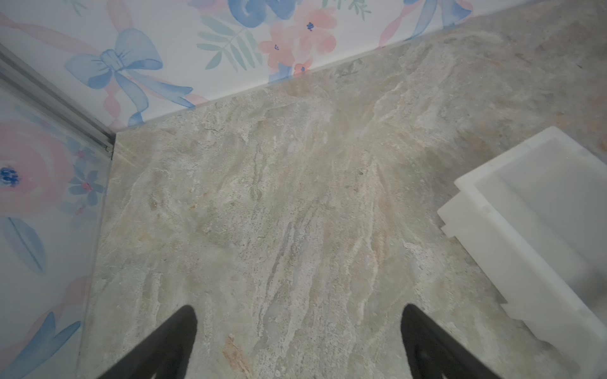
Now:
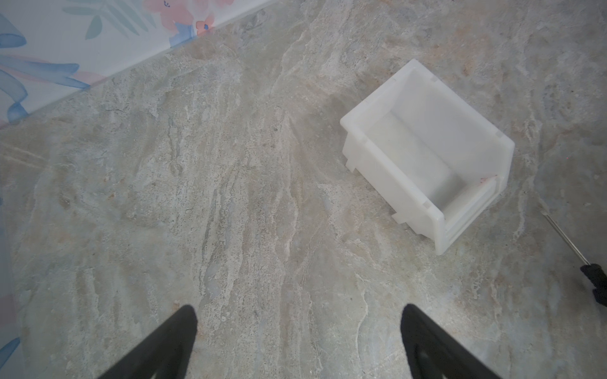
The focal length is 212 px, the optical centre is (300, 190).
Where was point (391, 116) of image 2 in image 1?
[500, 182]
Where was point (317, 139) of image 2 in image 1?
[406, 192]
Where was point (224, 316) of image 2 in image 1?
[278, 371]
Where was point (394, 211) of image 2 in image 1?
[504, 300]
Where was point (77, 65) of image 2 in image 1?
[191, 89]
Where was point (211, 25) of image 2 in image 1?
[307, 67]
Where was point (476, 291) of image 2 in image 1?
out of view
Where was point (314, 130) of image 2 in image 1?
[403, 182]
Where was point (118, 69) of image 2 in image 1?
[222, 95]
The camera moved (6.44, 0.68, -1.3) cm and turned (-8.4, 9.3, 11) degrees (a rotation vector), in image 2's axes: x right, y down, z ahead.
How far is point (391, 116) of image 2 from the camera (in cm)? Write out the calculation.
Same point in image 1: (500, 182)
Lens distortion: small
With the camera's turn undone = (500, 182) rotated by (8.4, -9.3, -11) degrees = (440, 122)
Shift in x = 440 - 391 = 49 px
Pixels from centre = 440 - 300 = 140 px
Depth = (focal length * move right - pixels from centre * move ahead) / shift = (212 * 6.44 - 140 * (-1.3)) / 49 = (1365.28 - (-182)) / 49 = 1547.28 / 49 = 31.6 cm
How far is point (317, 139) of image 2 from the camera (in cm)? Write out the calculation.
Same point in image 1: (406, 192)
Lens distortion: small
With the camera's turn undone = (406, 192) rotated by (8.4, -9.3, -11) degrees = (363, 146)
Shift in x = 363 - 317 = 46 px
Pixels from centre = 363 - 300 = 63 px
Depth = (focal length * move right - pixels from centre * move ahead) / shift = (212 * 6.44 - 63 * (-1.3)) / 46 = (1365.28 - (-81.9)) / 46 = 1447.18 / 46 = 31.5 cm
